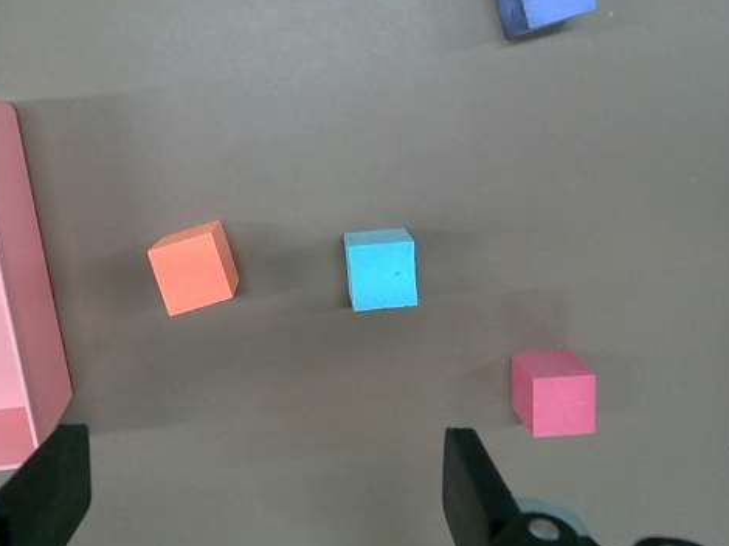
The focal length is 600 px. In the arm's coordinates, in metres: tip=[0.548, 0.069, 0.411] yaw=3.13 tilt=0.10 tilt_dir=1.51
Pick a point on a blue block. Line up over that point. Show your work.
Blue block: at (380, 255)
Where the gripper would land: (298, 197)
Error right in the picture: about 0.070 m
Error up in the picture: about -0.040 m
Picture right, in the arm's axes = (cos(yaw), sin(yaw)) = (cos(3.13), sin(3.13)) = (-1.000, 0.012)
Picture up, in the arm's axes = (-sin(yaw), cos(yaw)) = (-0.012, -1.000)
Move = error right * picture right + error up * picture up = 0.070 * (-1.000, 0.012) + (-0.040) * (-0.012, -1.000) = (-0.070, 0.041) m
Target = tip + move = (0.548, 0.069) + (-0.070, 0.041) = (0.478, 0.110) m
Length of the move = sqrt((-0.070)^2 + 0.041^2) = 0.081 m
Lined up before moving (within 0.02 m)? 0.081 >= 0.02, so no
